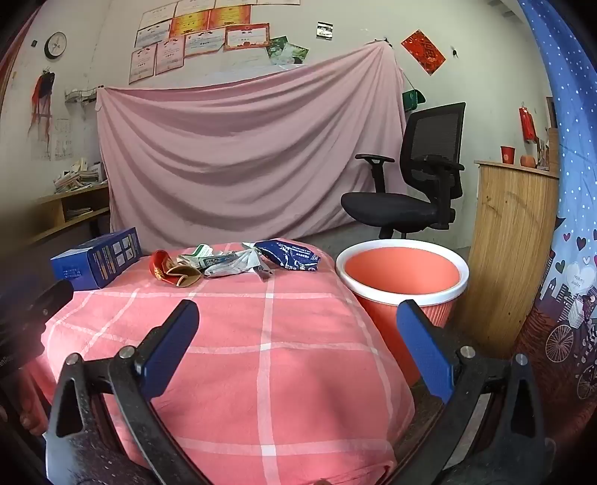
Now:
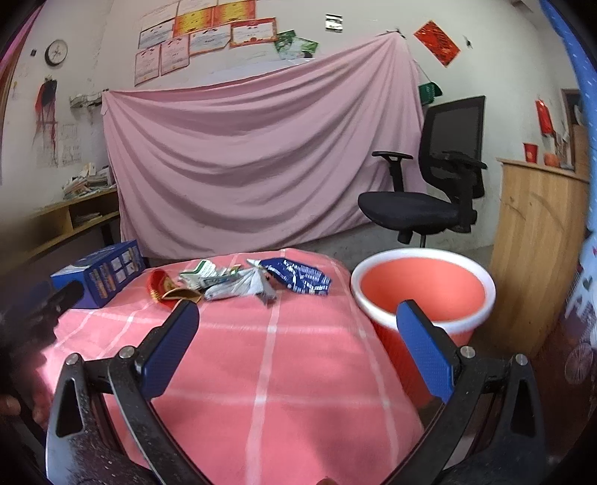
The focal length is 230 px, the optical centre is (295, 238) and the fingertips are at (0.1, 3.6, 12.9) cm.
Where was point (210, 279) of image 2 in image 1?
[209, 258]
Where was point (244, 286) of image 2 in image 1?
[241, 263]
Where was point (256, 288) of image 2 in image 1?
[253, 263]
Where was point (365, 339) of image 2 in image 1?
[351, 305]
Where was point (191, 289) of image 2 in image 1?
[192, 267]
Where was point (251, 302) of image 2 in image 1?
[248, 278]
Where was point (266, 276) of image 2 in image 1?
[261, 257]
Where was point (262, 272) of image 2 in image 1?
[258, 253]
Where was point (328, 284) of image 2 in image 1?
[317, 261]
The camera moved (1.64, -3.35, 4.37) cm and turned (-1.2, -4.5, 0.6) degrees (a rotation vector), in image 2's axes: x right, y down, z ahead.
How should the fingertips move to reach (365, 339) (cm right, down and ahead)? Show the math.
In image 1: (351, 305)
Lens distortion: too large to triangulate
Estimated depth ≈ 22.5 cm
Right of the camera ≈ 7.6 cm
Down from the camera ≈ 11.0 cm
Offset = (right, down, depth) - fingertips = (7.6, 11.0, 22.5) - (0.1, 3.6, 12.9) = (7.5, 7.4, 9.6) cm
Between the fingers? no
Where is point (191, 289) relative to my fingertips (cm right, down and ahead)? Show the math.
In image 1: (192, 267)
Lens distortion: small
With the camera's turn undone = (192, 267) rotated by (1.2, 4.5, -0.6) degrees = (213, 262)
Disparity in y = 262 - 289 = -27 px
Pixels from centre = 262 - 238 = 24 px
Depth = (focal length * move down - pixels from centre * move ahead) / disparity = (230 * (-3.35) - 24 * 4.37) / (-27) = (-770.5 - 104.88) / (-27) = -875.38 / (-27) = 32.4 cm
Right of the camera ≈ -15.9 cm
Down from the camera ≈ 8.0 cm
Offset = (right, down, depth) - fingertips = (-15.9, 8.0, 32.4) - (0.1, 3.6, 12.9) = (-16.0, 4.4, 19.5) cm
Between the fingers? no
